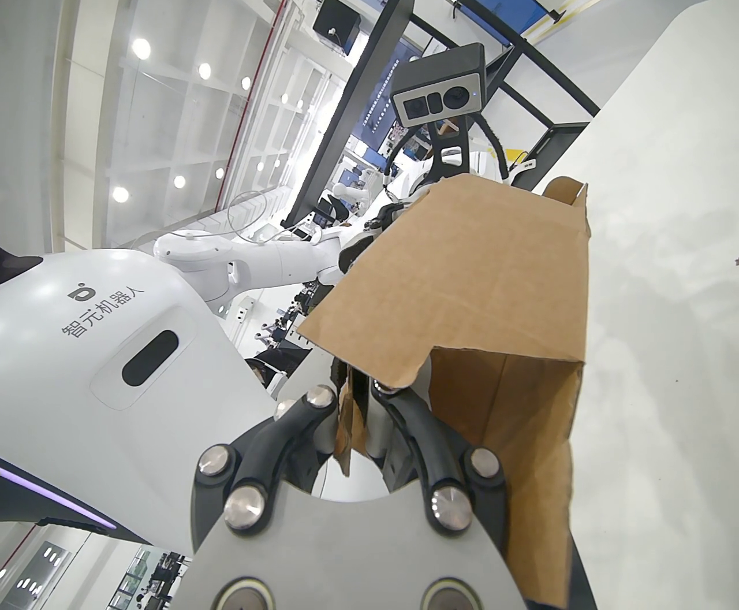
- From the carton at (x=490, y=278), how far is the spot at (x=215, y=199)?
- 614.6 centimetres
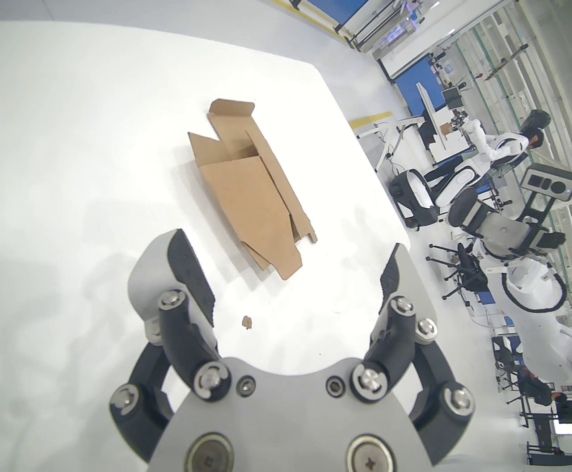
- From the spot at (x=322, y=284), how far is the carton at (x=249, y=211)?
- 16.4 centimetres
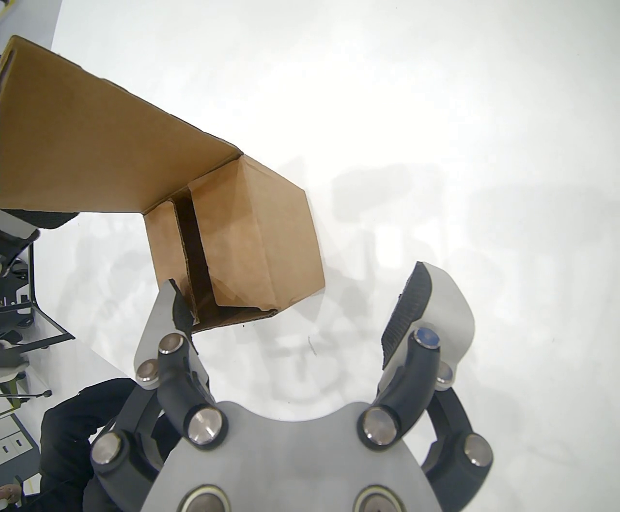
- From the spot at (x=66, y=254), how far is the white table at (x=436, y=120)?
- 49.0 centimetres
